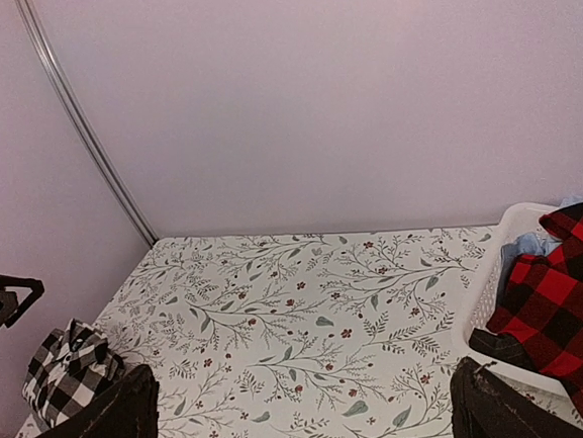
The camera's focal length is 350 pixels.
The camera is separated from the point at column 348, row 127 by 55.5 cm.
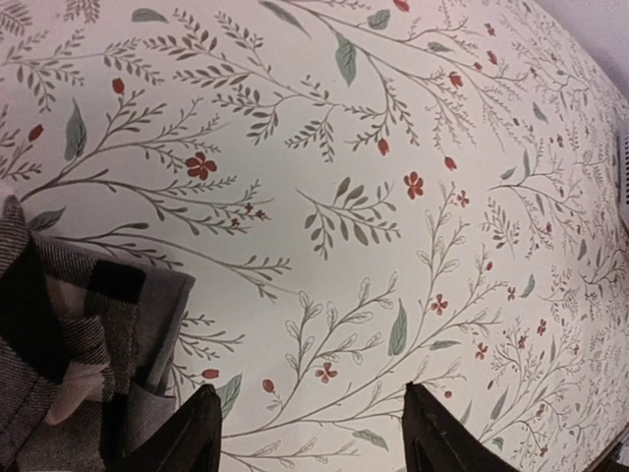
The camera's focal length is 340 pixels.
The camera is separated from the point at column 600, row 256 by 31.6 cm.
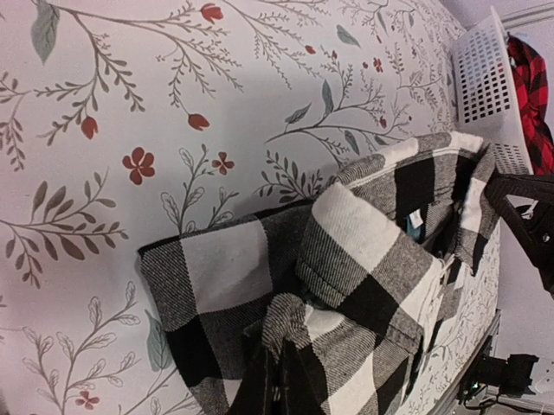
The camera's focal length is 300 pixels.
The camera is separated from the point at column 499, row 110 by 29.7 cm.
